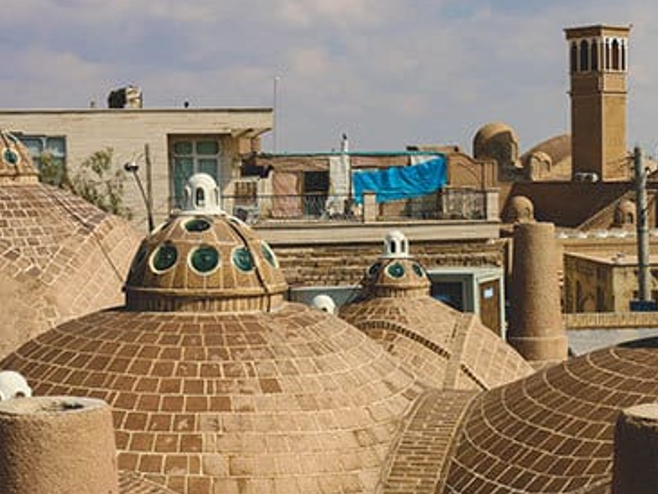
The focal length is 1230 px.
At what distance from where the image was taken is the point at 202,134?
1056 inches

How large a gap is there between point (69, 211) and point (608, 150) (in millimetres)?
36319

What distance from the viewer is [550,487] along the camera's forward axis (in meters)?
9.64

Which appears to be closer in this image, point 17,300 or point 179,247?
point 179,247

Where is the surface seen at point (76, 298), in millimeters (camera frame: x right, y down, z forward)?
(-3469, 707, 17141)

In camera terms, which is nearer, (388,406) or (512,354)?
(388,406)

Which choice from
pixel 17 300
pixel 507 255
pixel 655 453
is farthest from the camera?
pixel 507 255

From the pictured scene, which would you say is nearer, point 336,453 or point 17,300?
point 336,453

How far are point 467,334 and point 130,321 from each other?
7.19 meters

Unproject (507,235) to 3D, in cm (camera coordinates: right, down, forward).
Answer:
(595, -39, 4063)

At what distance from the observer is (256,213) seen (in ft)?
85.8

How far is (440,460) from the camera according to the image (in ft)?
35.9

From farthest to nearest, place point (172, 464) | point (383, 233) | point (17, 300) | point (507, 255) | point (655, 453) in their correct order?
point (507, 255) > point (383, 233) > point (17, 300) > point (172, 464) > point (655, 453)

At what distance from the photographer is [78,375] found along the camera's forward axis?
36.1ft

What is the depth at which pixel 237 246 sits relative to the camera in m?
11.8

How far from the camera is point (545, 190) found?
5099 cm

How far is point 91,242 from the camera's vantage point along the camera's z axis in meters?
17.9

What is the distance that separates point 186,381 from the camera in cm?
1078

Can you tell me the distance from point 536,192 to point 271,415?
1648 inches

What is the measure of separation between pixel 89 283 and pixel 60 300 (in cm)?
62

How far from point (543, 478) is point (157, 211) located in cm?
1816

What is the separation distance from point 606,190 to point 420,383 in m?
36.9

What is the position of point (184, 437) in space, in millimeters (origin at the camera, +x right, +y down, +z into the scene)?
(-1207, 1597, 10401)
